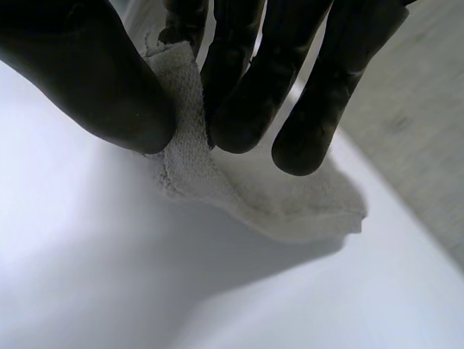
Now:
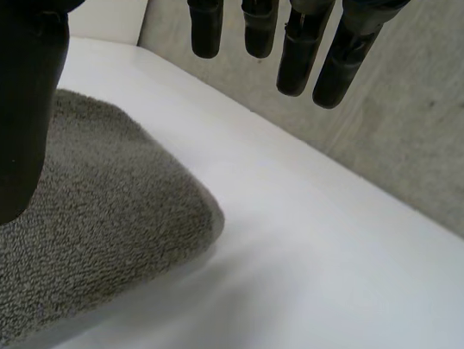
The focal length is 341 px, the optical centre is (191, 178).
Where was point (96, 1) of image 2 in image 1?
out of view
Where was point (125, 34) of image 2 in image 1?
out of view
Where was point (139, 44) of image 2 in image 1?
out of view
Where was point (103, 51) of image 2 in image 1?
out of view
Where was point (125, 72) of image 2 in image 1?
out of view
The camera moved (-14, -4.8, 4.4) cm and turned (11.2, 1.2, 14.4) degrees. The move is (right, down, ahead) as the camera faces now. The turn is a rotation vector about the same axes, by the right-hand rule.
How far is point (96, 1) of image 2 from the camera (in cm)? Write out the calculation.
In image 1: out of view, so can't triangulate
Depth ≈ 73.9 cm
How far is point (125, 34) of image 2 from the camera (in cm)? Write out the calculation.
In image 1: out of view, so can't triangulate
Depth ≈ 84.0 cm
